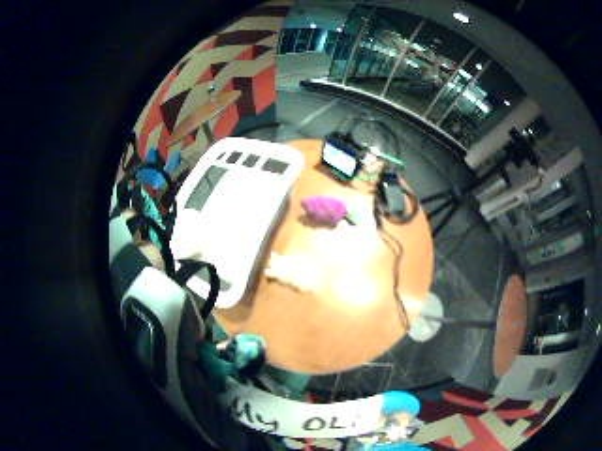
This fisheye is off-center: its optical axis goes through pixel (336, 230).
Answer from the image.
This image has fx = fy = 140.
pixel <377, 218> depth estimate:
393 millimetres
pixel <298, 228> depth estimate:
377 millimetres
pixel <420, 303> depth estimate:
332 millimetres
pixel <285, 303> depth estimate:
309 millimetres
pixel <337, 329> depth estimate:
298 millimetres
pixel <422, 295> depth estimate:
338 millimetres
